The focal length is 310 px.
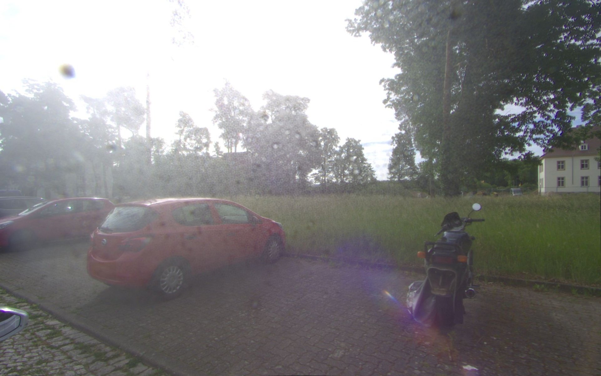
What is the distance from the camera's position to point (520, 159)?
2431 cm

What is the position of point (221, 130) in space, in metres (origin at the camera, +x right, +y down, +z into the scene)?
(-14.40, -11.08, 55.67)

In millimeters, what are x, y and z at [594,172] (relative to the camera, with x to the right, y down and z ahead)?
(66771, -4621, 69871)

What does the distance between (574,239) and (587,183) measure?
8934 centimetres

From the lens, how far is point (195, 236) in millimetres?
5002

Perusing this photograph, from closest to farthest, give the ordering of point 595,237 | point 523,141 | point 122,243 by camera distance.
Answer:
point 122,243 → point 595,237 → point 523,141

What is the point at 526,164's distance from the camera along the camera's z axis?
80.6ft

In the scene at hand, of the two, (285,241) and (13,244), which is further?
(13,244)

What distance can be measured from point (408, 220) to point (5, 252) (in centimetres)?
1098

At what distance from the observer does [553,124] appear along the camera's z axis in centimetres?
2216

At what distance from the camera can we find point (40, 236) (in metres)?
9.37

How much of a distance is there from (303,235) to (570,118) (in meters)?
22.8

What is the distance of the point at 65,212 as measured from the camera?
11.0 metres

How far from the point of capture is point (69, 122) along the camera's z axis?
50.5 meters

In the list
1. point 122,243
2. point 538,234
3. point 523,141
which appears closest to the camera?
point 122,243

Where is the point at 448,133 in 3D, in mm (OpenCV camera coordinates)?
(10578, -4138, 22095)

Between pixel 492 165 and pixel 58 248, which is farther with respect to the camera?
pixel 492 165

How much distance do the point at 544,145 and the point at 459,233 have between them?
26.0 metres

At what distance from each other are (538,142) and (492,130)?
8182 mm

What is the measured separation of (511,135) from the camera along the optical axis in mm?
22339

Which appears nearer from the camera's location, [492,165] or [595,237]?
[595,237]

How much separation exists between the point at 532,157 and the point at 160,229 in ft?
91.0

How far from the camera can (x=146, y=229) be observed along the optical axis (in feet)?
14.7
